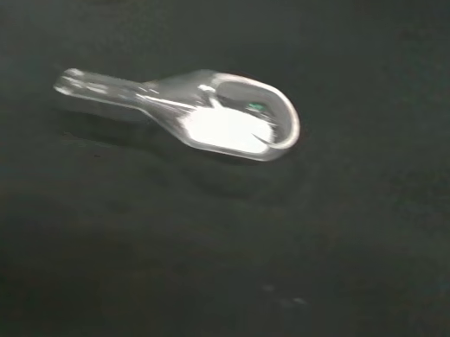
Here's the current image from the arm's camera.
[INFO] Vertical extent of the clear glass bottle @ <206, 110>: 0.03 m.
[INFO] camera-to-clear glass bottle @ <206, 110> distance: 0.23 m.
